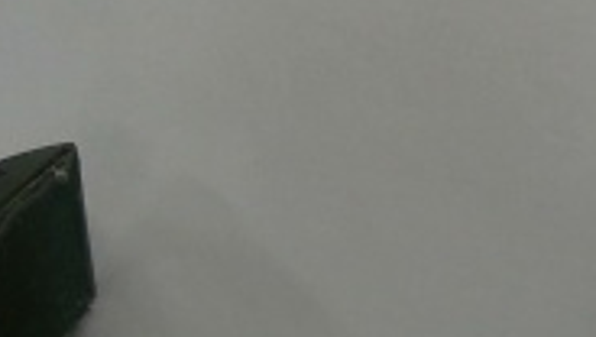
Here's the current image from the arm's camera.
Prompt: How far does point x=380, y=50 sit from point x=192, y=221 in cm?
Response: about 4.1 centimeters

Prompt: What's the 3D distance point x=542, y=27 to point x=95, y=111 in cm?
Response: about 7.5 centimeters

Prompt: Tell me the distance from the viewpoint to point x=574, y=157. I need it in cm.
Response: about 10.6 centimeters

Prompt: What distance is point x=95, y=111 from the camera at in cm?
Response: about 11.6 centimeters

Prompt: what depth is point x=153, y=244 at
I need it in cm.
Response: about 10.7 centimeters

